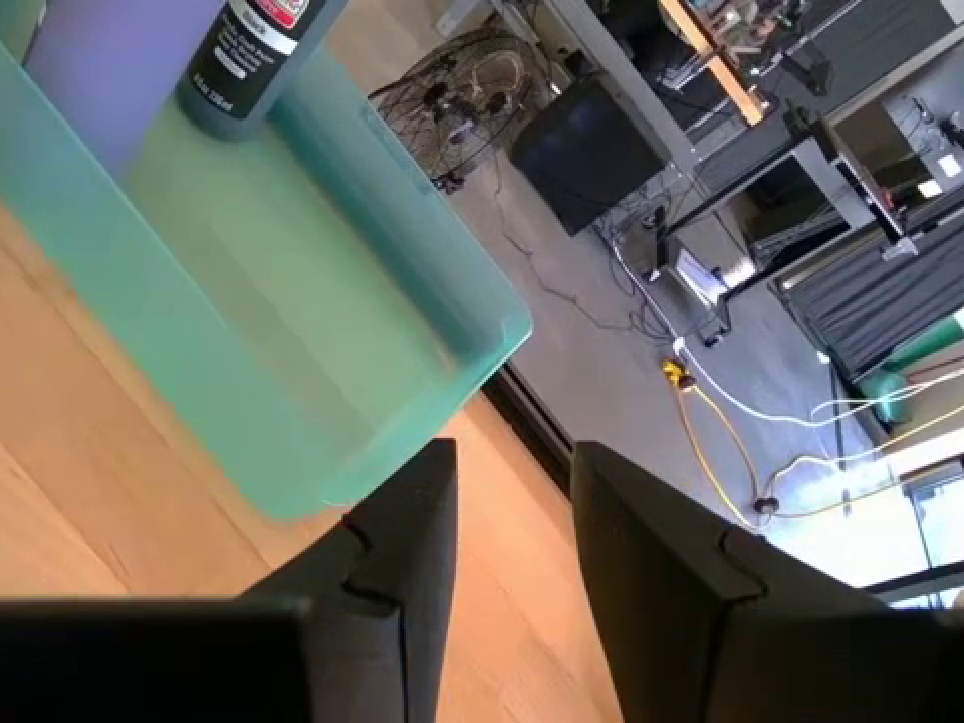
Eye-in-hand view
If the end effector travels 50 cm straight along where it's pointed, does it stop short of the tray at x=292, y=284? no
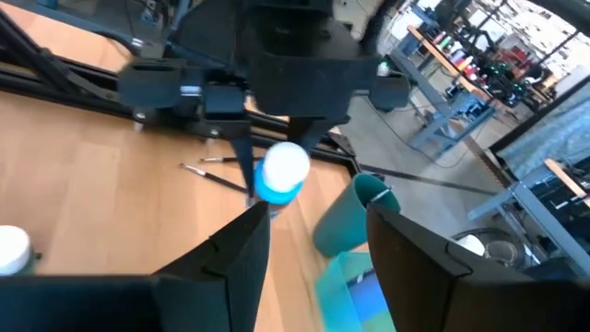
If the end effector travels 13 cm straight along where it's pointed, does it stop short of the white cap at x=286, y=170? no
